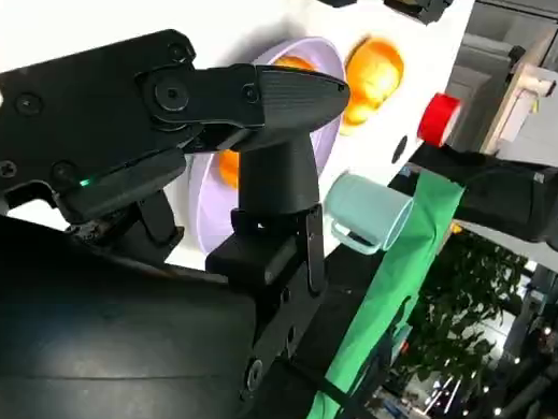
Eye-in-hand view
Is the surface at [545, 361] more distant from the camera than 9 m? no
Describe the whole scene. A black gripper covers much of the left side, in front of a light purple dish with something orange in it on a white surface. Nearby are another shiny orange object, a pale teal mug and a round red object with a white face. Beyond the table are a strip of green material, a leafy plant and a cluttered indoor space.
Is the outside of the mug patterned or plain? Plain
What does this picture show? A black robot gripper reaches over a white table that holds a light purple dish, a mug and some orange objects.
